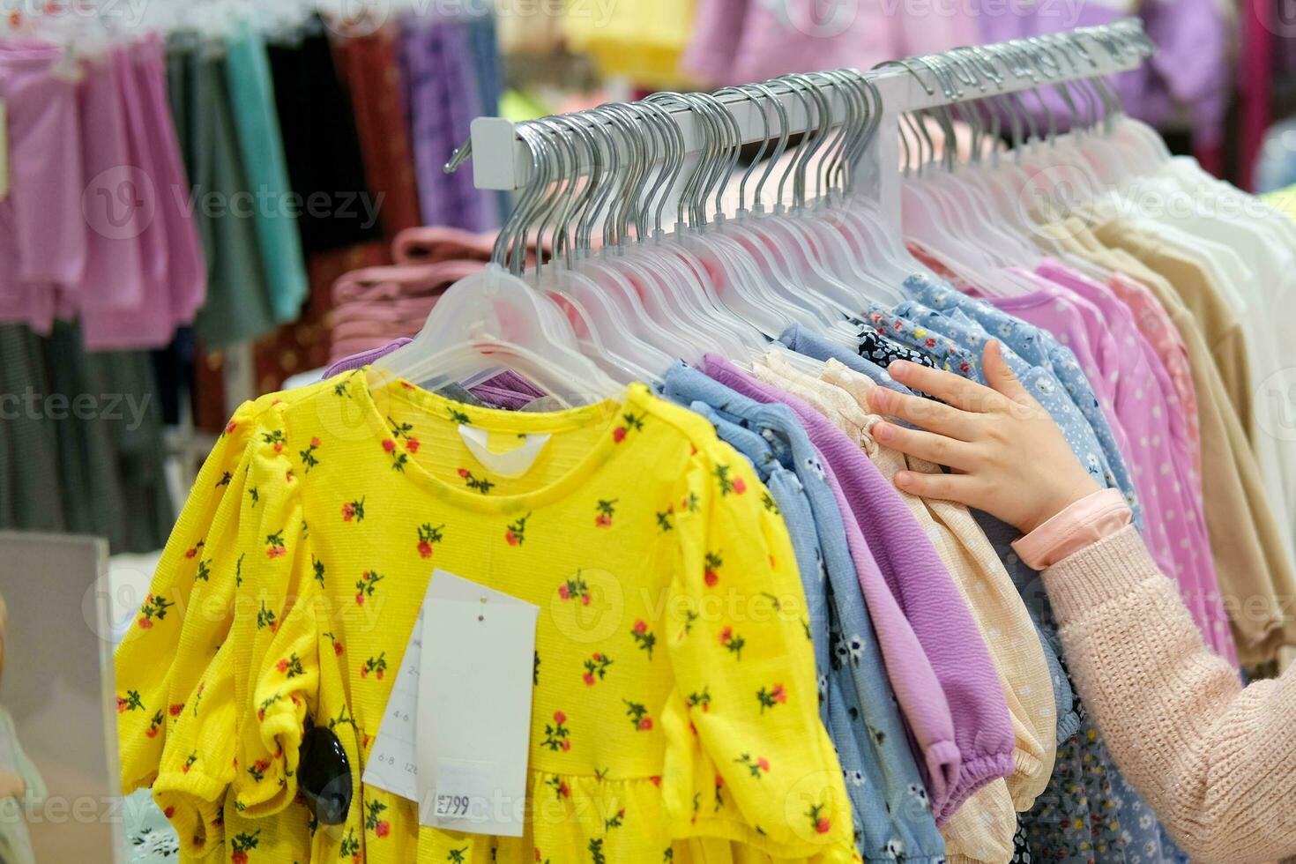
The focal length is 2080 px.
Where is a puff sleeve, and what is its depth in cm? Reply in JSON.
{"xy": [184, 609], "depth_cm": 92.8}
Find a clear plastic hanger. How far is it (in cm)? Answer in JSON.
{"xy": [502, 324], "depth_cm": 87.3}
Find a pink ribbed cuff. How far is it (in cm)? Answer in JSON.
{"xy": [1075, 529], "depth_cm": 92.4}
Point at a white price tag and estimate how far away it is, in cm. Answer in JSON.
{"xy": [473, 707], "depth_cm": 86.9}
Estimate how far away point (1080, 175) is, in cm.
121.2
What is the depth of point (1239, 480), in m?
1.121
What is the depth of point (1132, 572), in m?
0.924
